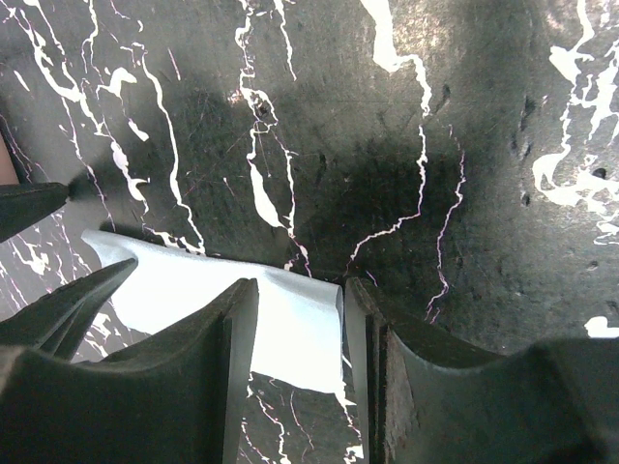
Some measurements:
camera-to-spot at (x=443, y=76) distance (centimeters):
11.1
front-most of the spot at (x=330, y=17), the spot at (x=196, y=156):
spot at (x=330, y=17)
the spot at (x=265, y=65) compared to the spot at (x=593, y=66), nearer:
spot at (x=593, y=66)
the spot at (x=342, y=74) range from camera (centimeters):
12.1
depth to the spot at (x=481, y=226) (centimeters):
12.4
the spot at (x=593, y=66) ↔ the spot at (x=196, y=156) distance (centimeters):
13.4
